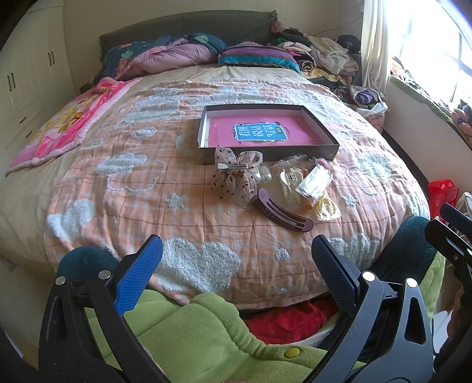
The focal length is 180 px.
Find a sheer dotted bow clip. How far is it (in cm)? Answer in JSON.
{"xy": [233, 181], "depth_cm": 28.3}
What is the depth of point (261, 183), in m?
0.33
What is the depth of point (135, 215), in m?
0.27
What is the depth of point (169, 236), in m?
0.26
